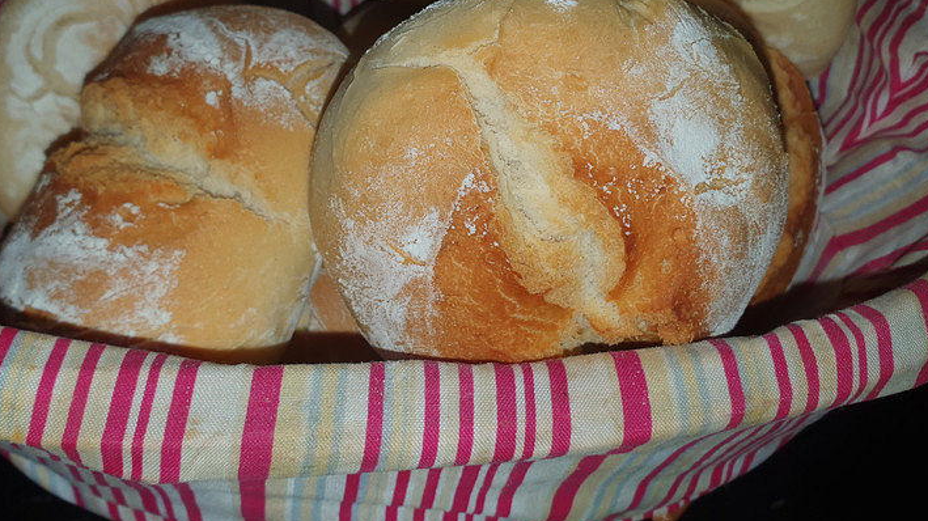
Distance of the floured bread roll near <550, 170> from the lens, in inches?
Approx. 10.8 in.
